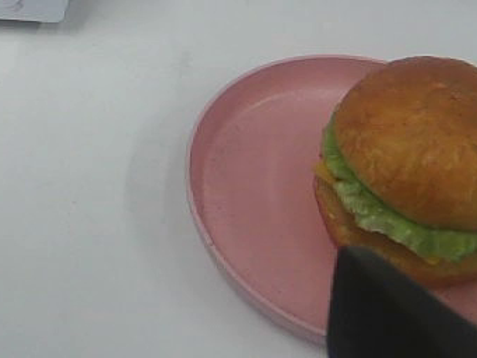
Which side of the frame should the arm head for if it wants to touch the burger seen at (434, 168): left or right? Right
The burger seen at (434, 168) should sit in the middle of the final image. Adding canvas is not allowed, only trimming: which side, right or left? Left
